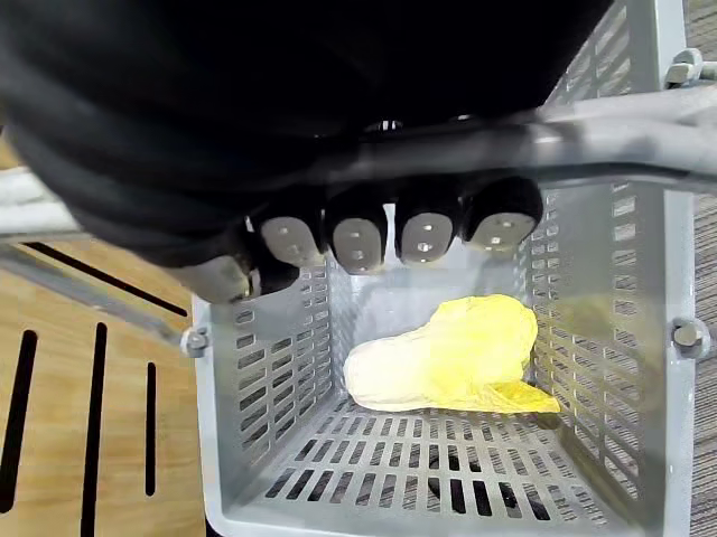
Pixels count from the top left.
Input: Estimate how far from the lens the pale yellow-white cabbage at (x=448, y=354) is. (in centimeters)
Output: about 34.0 cm
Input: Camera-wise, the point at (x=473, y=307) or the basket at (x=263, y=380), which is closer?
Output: the basket at (x=263, y=380)
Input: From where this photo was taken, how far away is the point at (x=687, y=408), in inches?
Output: about 6.0 in
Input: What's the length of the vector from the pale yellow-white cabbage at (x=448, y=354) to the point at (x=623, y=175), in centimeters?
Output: about 29.0 cm
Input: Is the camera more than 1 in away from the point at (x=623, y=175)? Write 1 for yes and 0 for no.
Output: 1
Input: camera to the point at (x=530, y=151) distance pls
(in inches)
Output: about 2.6 in
